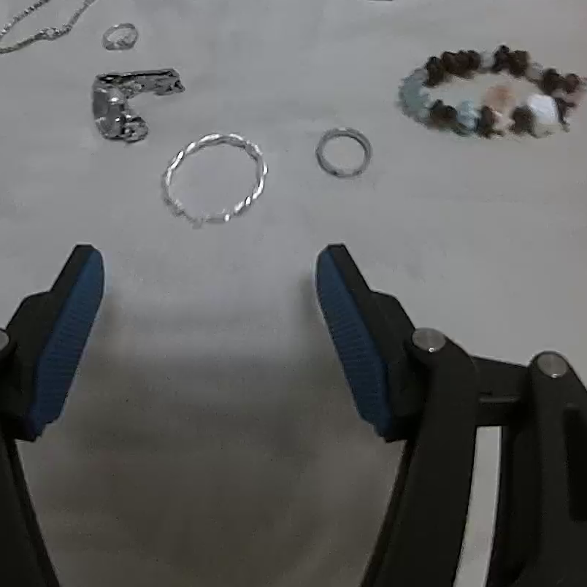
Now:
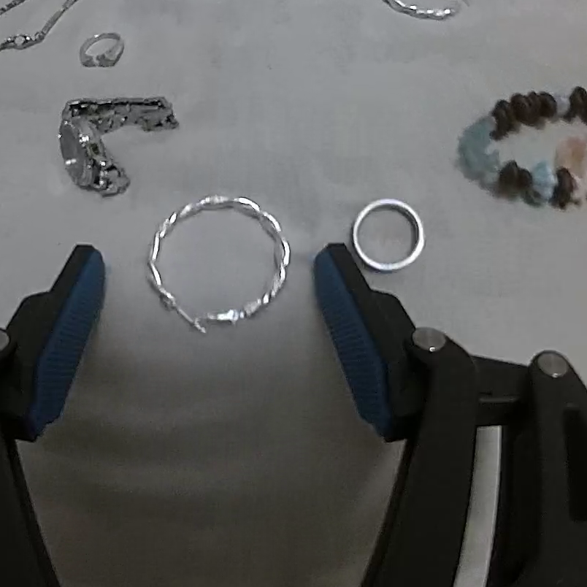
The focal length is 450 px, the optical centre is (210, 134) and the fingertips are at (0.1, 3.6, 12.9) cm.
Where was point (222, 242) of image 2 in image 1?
[218, 165]
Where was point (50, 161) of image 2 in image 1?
[83, 124]
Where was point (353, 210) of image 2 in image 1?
[317, 137]
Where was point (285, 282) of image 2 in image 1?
[263, 189]
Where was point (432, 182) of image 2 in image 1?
[378, 118]
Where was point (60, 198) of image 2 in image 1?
[92, 149]
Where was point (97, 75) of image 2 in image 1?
[118, 55]
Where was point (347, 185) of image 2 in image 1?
[312, 121]
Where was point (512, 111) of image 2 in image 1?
[442, 65]
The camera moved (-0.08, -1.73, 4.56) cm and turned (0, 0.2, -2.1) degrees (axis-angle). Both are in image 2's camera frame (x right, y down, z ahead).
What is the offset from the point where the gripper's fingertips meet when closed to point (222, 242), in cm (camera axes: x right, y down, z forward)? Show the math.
Same point in image 1: (218, 165)
Lens distortion: small
Corrected for the turn = (218, 165) rotated by (0, -0.2, 2.1) degrees = (215, 165)
Shift in y = 165 - 242 = -77 px
Pixels from centre = 165 - 134 = 31 px
Depth = (focal length * move down - pixels from centre * move ahead) / shift = (450 * (-1.73) - 31 * 4.56) / (-77) = (-778.5 - 141.36) / (-77) = -919.86 / (-77) = 11.9 cm
Right of the camera = (x - centre x) * depth / focal length = (222 - 210) * 11.9 / 450 = 0.3 cm
Down from the camera = (y - centre y) * depth / focal length = (242 - 134) * 11.9 / 450 = 2.9 cm
Offset = (right, down, depth) - fingertips = (0.3, 2.9, 11.9) - (0.1, 3.6, 12.9) = (0.2, -0.7, -1.0) cm
Between the fingers? yes
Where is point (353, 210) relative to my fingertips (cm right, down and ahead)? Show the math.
Same point in image 1: (317, 137)
Lens distortion: small
Corrected for the turn = (317, 137) rotated by (0, -0.2, 2.1) degrees = (315, 141)
Shift in y = 141 - 210 = -69 px
Pixels from centre = 141 - 134 = 7 px
Depth = (focal length * move down - pixels from centre * move ahead) / shift = (450 * (-1.73) - 7 * 4.56) / (-69) = (-778.5 - 31.92) / (-69) = -810.42 / (-69) = 11.7 cm
Right of the camera ≈ 3.9 cm
Down from the camera ≈ 2.1 cm
Offset = (right, down, depth) - fingertips = (3.9, 2.1, 11.7) - (0.1, 3.6, 12.9) = (3.8, -1.5, -1.2) cm
Between the fingers? no
